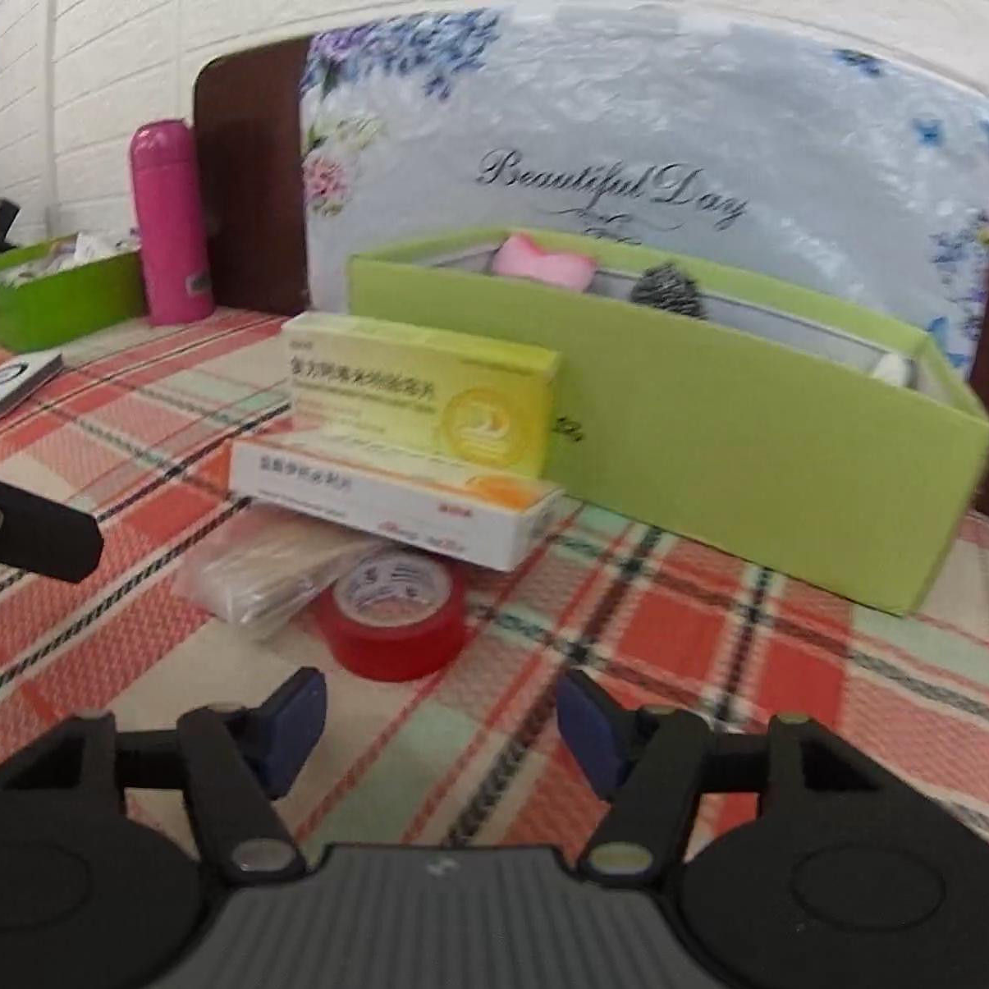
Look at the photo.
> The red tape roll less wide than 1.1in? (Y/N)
N
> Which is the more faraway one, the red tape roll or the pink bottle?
the pink bottle
